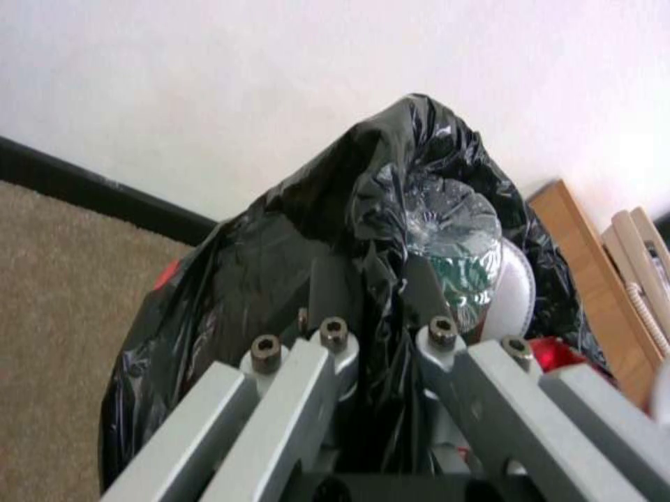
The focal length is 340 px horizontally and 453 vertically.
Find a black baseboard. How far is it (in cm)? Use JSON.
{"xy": [38, 171], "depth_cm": 41.6}
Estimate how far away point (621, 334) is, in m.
0.529
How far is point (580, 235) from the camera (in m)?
0.596
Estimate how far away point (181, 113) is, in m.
0.402
